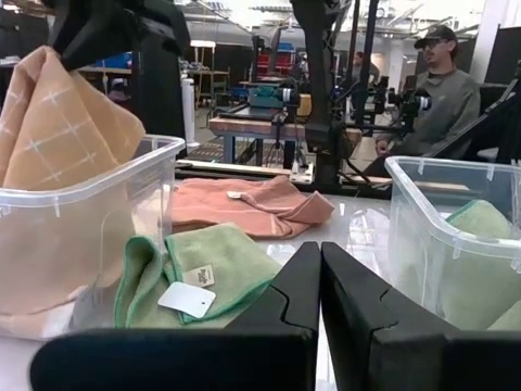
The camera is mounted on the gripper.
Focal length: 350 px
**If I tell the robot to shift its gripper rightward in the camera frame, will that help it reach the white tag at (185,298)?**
no

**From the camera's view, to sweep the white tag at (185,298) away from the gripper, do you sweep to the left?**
yes

